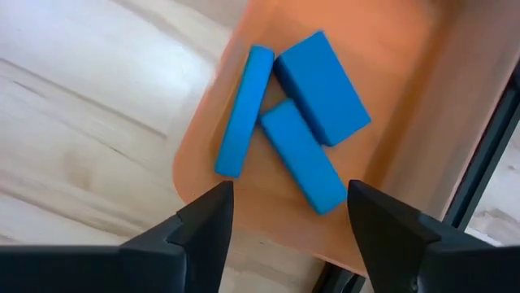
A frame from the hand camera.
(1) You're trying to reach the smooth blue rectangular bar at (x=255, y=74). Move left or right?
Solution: left
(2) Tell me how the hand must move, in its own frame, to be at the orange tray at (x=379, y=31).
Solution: 2.8 inches to the right, 2.7 inches up and 4.2 inches forward
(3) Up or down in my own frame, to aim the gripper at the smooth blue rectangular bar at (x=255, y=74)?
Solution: up
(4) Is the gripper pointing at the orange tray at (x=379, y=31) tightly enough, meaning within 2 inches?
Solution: no
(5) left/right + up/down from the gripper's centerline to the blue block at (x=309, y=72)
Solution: 0.6 inches to the right and 1.7 inches up
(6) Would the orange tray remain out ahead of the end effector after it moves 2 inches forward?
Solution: yes
